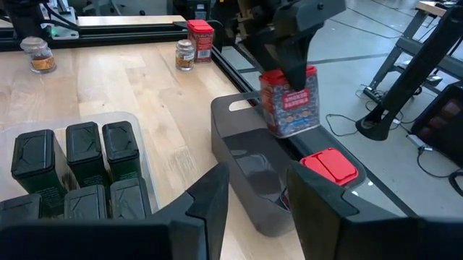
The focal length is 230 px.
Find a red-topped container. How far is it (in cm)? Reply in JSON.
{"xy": [200, 29], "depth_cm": 51.7}
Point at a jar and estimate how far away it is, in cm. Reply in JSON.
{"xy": [42, 65], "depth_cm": 43.4}
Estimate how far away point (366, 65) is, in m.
3.000
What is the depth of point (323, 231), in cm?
6.7
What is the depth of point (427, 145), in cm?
193.5
